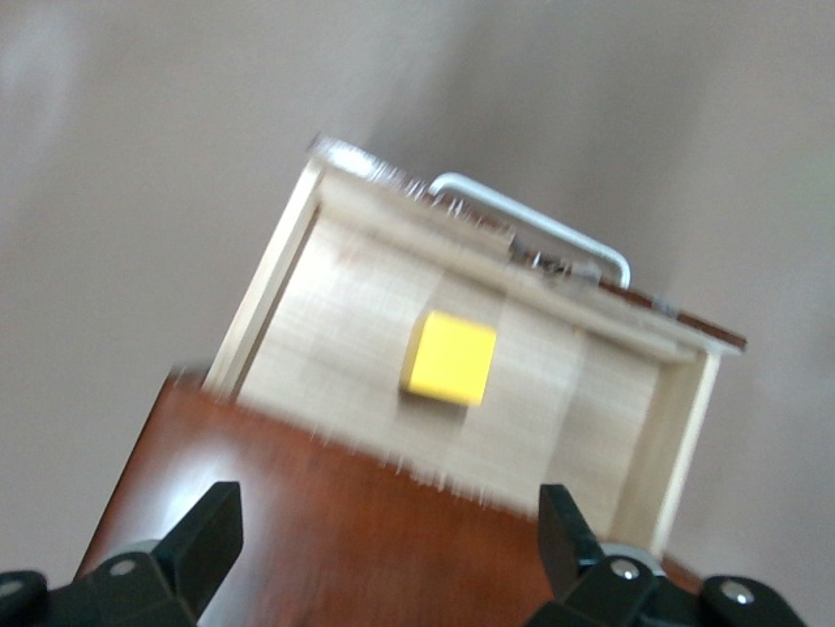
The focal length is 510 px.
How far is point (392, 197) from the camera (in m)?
0.338
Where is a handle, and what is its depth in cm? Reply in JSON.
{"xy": [453, 182], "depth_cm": 50.8}
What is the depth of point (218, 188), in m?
0.472
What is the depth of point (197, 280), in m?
0.466
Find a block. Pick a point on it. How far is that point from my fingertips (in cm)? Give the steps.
Where the fingertips would meet: at (389, 510), depth ≈ 16.4 cm
Block: at (450, 349), depth ≈ 34.2 cm
Ahead = object depth - fingertip depth = 34.2 - 16.4 = 17.8 cm
Right of the fingertips ≈ 3.0 cm
Down from the fingertips ≈ -4.2 cm
Total distance = √(ahead² + right² + down²) = √(17.8² + 3.0² + (-4.2)²) = 18.5 cm
